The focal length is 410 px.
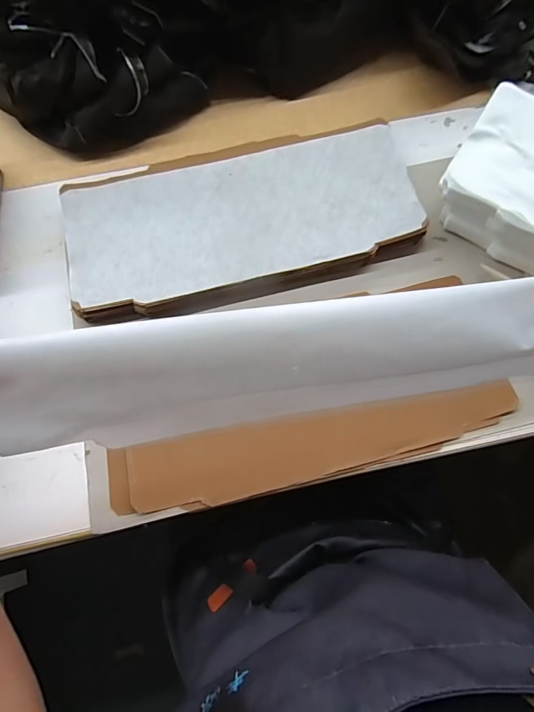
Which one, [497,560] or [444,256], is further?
[497,560]

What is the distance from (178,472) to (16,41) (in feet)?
1.79

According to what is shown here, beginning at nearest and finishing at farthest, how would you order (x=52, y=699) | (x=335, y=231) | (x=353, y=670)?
(x=353, y=670) → (x=335, y=231) → (x=52, y=699)

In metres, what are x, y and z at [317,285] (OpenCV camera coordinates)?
(0.063, -0.087, 0.501)

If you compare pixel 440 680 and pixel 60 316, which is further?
pixel 60 316

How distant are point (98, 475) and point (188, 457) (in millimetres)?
100

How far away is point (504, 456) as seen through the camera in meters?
0.67

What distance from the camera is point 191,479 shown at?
0.43 meters

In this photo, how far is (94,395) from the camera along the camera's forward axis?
0.887 feet

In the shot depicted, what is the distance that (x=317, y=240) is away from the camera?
19.14 inches

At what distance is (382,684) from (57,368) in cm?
26.1

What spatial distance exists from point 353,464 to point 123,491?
24.5 centimetres

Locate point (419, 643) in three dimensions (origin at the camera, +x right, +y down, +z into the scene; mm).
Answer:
(92, 171, 235)

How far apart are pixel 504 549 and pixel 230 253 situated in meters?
0.68

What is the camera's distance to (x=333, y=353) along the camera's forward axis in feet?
0.87

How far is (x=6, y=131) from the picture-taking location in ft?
1.92

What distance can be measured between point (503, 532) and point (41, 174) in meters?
0.92

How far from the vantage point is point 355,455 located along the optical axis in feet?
1.42

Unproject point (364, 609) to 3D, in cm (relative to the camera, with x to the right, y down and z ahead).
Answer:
(6.7, 17.2, 26.9)

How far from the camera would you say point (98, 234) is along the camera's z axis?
510 mm

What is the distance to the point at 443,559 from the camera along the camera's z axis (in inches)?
13.90

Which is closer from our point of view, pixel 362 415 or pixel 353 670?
pixel 353 670

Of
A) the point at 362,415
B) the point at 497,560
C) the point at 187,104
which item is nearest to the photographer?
the point at 362,415
